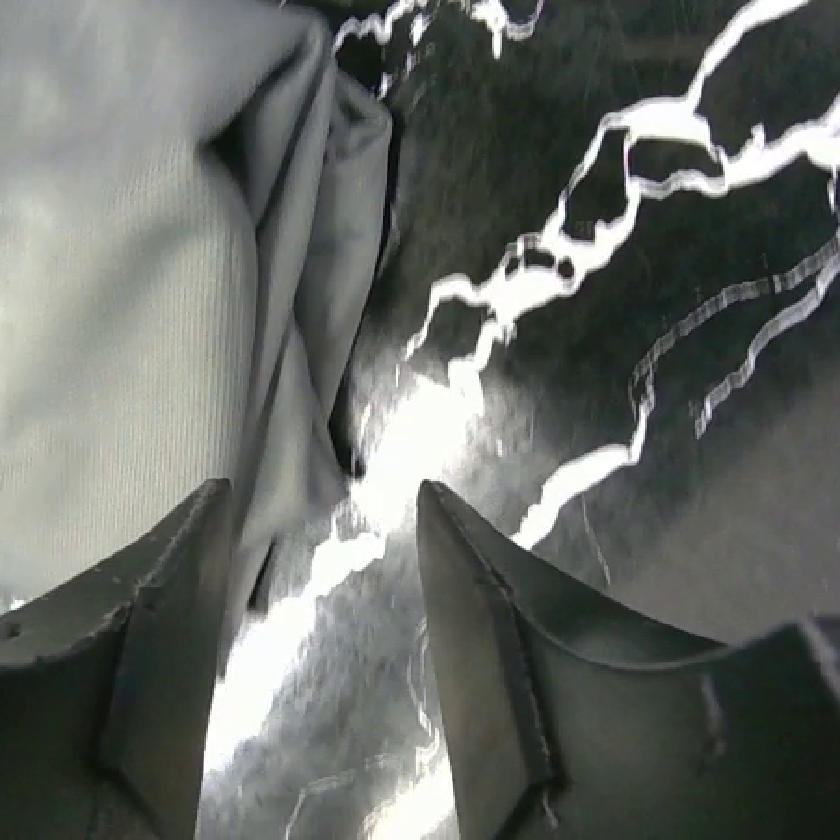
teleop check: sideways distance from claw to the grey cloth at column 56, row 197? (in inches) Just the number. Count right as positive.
-2.1
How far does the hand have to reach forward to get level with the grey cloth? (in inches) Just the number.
1.7
